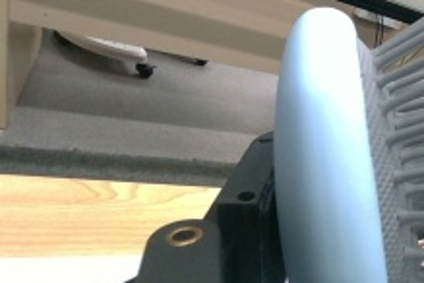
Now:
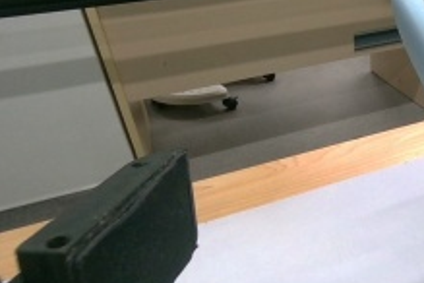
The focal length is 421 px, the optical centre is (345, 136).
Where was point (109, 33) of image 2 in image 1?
out of view
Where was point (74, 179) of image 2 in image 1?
out of view
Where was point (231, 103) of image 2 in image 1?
[145, 71]
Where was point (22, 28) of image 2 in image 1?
out of view
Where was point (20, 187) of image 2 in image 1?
out of view
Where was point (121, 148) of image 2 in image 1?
out of view
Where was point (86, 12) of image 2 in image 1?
out of view
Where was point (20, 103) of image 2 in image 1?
out of view
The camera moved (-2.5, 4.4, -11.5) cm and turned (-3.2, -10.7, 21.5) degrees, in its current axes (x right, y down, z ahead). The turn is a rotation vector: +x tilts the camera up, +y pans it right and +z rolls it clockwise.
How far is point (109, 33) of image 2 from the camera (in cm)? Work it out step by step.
Same point in image 1: out of view, so can't triangulate
Depth by eye ≈ 117.5 cm
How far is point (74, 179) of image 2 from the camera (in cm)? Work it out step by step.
Same point in image 1: out of view, so can't triangulate
Depth by eye ≈ 129.5 cm
